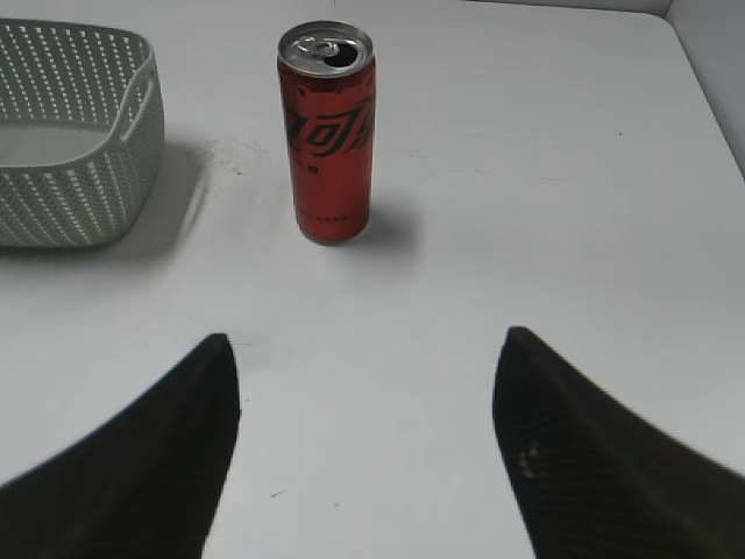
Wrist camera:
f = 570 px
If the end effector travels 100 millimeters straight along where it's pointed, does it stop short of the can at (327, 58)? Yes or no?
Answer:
yes
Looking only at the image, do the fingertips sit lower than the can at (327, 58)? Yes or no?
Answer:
Yes.
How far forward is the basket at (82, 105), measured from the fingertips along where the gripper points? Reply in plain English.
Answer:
For the fingertips to be even with the basket, the arm must advance 365 millimeters.
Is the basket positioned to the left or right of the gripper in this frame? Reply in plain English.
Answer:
In this image, the basket sits on the gripper's left.
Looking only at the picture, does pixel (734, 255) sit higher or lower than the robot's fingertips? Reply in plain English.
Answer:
Pixel (734, 255) is higher in the picture.
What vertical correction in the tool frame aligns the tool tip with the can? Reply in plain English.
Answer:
The vertical component of the can's offset from the gripper axis, in the wrist image, is 43 millimeters up.
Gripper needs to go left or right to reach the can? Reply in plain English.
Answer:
The side of the gripper that the can is on is the left.
